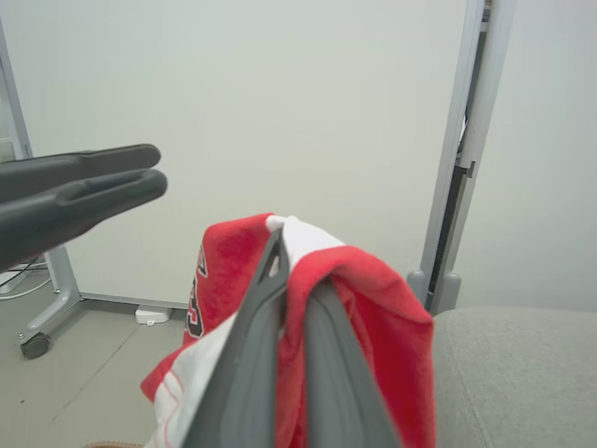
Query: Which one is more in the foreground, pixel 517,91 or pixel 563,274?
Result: pixel 517,91
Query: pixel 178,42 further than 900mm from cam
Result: no
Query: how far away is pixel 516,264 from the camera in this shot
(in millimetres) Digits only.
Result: 685
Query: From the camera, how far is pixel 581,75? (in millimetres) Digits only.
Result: 524
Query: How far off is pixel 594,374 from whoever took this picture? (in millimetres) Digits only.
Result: 301
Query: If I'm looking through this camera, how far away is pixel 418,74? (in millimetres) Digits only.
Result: 563
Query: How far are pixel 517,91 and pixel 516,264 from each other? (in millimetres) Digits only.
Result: 375
